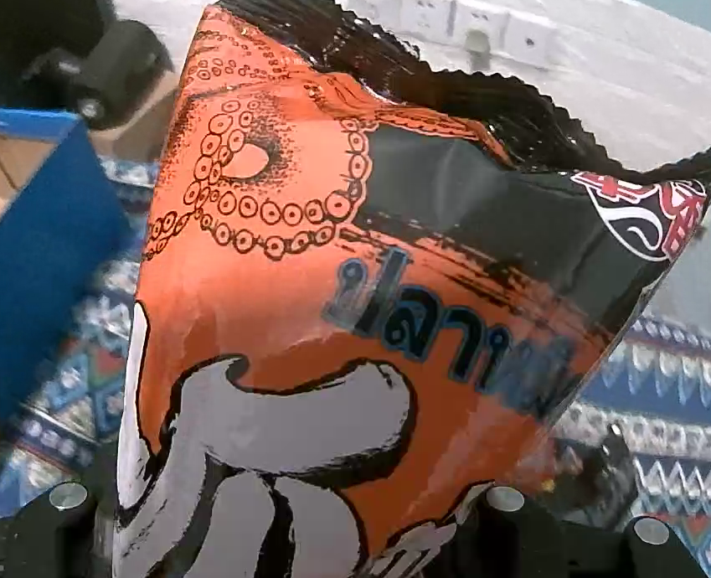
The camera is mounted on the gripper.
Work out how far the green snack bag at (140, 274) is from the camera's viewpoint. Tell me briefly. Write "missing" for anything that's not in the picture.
missing

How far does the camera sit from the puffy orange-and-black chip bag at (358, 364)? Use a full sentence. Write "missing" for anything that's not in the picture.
The picture puts the puffy orange-and-black chip bag at (358, 364) at a depth of 6.0 centimetres.

